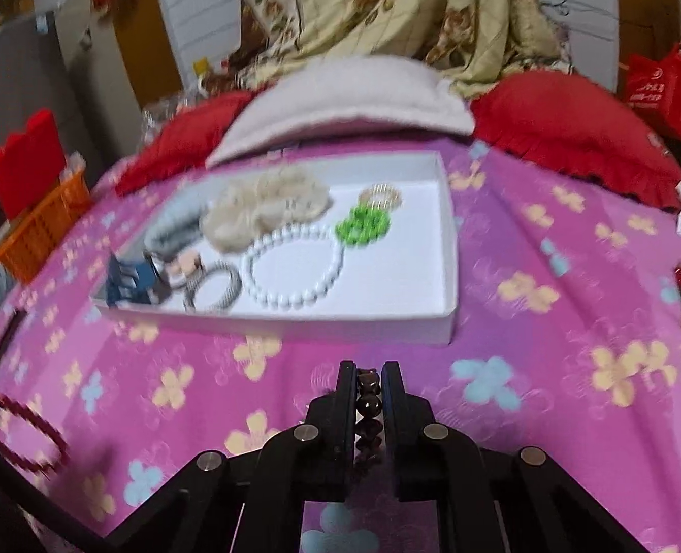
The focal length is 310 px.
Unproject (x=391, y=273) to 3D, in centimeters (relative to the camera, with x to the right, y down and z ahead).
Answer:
(3.8, -0.2, 22.8)

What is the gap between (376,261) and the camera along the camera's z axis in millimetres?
241

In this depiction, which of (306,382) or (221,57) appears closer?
(306,382)

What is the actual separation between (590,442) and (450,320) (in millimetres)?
108

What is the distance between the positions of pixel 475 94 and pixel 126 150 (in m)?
1.755

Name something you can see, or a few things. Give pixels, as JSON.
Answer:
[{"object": "dark brown bead bracelet", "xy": [369, 404]}]

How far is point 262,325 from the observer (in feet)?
0.635

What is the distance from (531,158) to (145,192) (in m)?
0.658

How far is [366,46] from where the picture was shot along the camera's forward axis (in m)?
0.678

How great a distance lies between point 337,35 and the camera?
74.8cm

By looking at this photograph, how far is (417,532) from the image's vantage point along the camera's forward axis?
0.105 m

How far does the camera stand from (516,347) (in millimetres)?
162

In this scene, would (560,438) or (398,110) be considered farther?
(398,110)

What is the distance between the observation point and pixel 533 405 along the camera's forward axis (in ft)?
0.441

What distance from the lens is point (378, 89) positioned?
0.383 m

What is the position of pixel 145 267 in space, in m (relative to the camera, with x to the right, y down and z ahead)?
(-0.190, -0.011, 0.263)

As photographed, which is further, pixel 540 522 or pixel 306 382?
pixel 306 382

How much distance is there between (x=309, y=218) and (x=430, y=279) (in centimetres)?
13.1
